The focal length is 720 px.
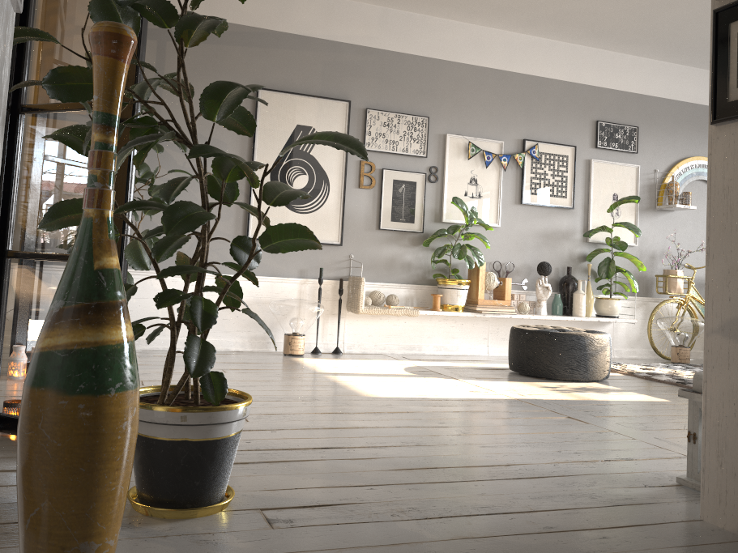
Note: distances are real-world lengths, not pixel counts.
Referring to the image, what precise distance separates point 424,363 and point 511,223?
1778 mm

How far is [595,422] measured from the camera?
363cm

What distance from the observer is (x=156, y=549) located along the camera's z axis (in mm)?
1705

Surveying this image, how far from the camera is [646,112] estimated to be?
714cm

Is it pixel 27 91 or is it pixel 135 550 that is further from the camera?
pixel 27 91

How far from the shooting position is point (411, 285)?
20.4 feet

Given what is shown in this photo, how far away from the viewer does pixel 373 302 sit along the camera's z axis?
6.01 m

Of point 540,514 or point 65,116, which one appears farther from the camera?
point 65,116

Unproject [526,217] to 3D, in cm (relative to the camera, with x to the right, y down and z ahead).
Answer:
(147, -55, 666)

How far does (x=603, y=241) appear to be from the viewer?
6.94 metres

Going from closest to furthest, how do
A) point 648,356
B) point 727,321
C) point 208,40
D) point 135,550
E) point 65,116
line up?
point 135,550 → point 727,321 → point 65,116 → point 208,40 → point 648,356

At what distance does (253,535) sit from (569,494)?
107cm

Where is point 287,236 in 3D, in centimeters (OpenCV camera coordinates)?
(-22, -11, 197)

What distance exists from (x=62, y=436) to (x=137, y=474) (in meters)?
0.73

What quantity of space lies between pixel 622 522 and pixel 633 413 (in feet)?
6.44

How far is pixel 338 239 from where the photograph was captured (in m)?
5.98

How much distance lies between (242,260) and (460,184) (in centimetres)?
451

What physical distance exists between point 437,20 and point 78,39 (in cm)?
432

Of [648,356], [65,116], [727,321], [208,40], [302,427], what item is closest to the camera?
[727,321]

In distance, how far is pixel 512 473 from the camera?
2.58 m

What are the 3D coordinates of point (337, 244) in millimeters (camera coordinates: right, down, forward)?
(-264, -271, 5965)

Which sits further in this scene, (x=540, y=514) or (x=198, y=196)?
(x=198, y=196)

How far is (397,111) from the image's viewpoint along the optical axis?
6.17 metres
